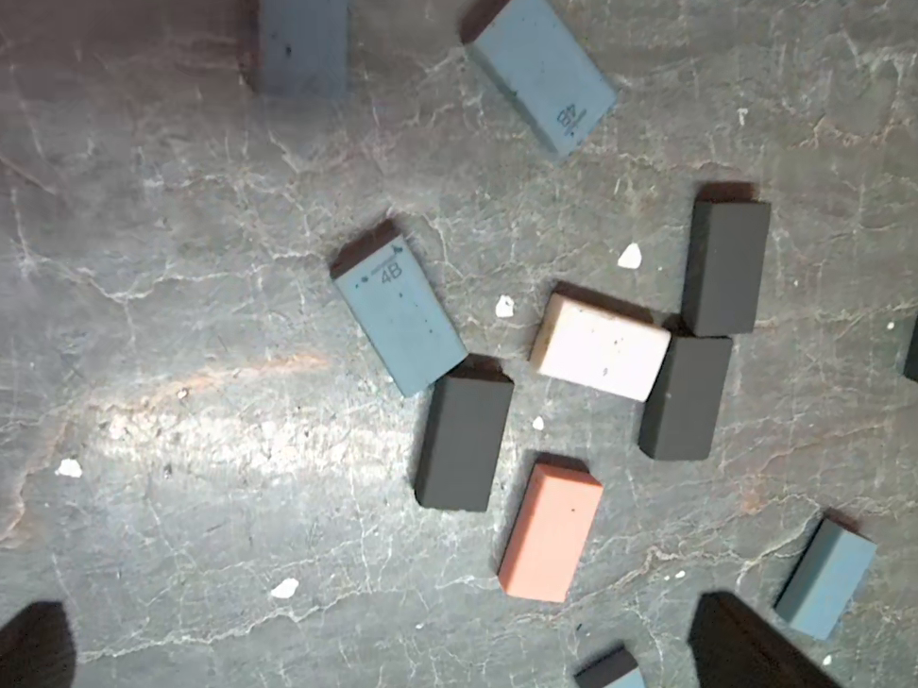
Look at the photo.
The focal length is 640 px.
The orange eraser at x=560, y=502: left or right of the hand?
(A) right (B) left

A

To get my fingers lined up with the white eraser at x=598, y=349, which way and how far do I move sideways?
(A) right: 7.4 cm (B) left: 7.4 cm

A

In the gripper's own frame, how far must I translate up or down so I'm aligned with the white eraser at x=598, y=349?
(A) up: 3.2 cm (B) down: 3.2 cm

B

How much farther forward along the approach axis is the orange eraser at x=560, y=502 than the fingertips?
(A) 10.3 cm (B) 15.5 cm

A

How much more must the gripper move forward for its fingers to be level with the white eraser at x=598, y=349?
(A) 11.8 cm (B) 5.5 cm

A

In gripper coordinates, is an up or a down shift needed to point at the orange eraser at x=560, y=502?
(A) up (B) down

B

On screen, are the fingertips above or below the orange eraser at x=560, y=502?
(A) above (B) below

B

